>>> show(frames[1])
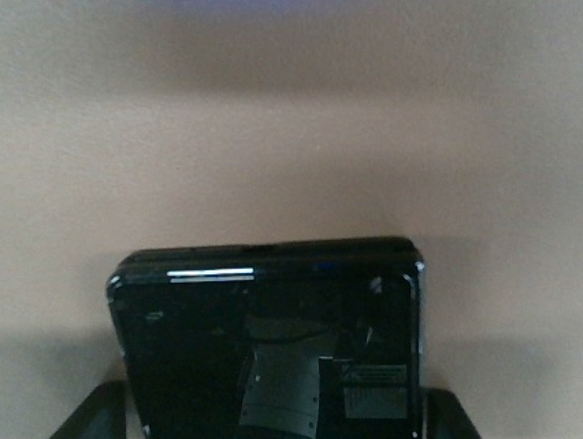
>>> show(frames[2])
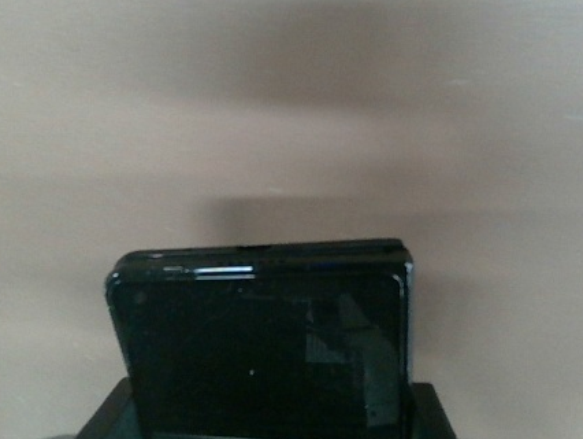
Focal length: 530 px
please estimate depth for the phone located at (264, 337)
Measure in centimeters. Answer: About 12.8 cm
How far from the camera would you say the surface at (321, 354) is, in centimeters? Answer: About 12.9 cm
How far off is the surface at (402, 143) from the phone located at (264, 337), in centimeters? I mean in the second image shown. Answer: About 7.6 cm
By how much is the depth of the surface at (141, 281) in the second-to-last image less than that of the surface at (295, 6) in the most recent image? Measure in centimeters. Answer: 3.4 cm
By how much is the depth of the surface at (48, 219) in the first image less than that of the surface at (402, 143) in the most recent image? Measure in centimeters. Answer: 4.1 cm
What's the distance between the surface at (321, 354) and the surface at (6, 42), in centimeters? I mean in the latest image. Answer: About 14.0 cm
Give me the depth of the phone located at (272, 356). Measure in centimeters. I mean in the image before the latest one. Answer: About 12.6 cm
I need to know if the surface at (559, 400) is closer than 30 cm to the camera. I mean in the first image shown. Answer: Yes
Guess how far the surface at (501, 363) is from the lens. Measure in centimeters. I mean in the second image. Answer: About 19.1 cm
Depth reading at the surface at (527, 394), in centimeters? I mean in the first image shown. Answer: About 14.0 cm
